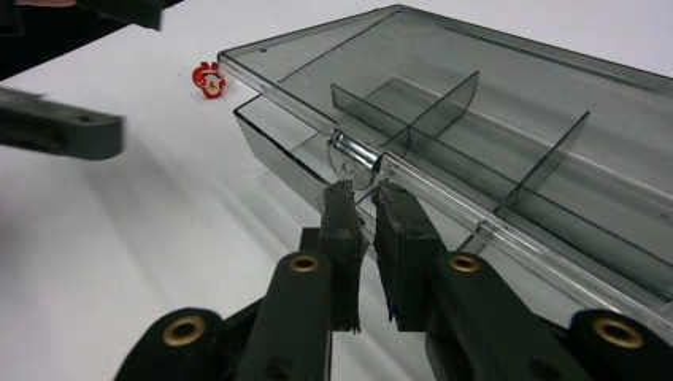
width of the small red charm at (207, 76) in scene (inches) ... 0.8
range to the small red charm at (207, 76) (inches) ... 10.1
